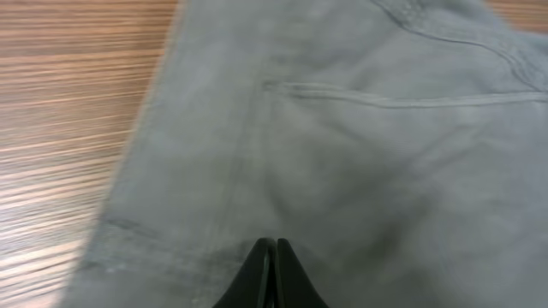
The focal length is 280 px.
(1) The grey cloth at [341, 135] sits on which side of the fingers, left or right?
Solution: Right.
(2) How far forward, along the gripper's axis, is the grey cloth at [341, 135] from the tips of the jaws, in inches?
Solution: Around 1.9 in forward.
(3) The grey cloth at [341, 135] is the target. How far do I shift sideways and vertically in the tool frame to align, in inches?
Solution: The gripper should go 1.2 in right and 0.9 in up.
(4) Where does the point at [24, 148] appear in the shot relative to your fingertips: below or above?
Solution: The point at [24, 148] appears above the fingertips in the shot.
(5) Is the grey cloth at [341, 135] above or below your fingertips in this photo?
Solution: The grey cloth at [341, 135] appears above the fingertips in the photo.
